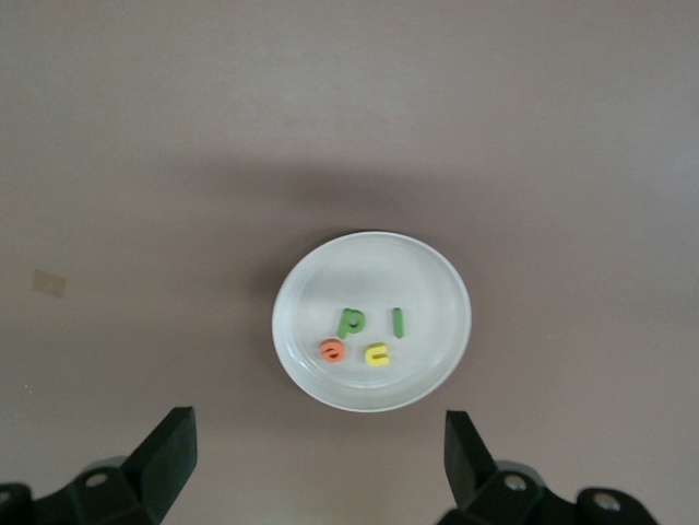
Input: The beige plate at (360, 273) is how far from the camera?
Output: roughly 430 millimeters
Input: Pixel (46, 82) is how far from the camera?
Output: roughly 368 millimeters
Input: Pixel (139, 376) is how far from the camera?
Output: roughly 457 millimeters
